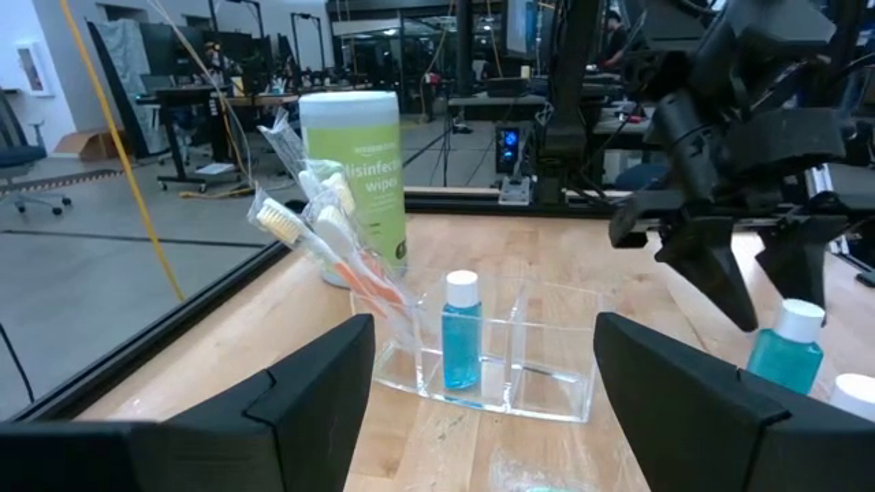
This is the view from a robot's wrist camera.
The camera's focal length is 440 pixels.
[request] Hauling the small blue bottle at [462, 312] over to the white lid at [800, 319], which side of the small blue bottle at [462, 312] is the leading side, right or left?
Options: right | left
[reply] right
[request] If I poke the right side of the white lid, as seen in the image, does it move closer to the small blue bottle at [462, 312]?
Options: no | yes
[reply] yes
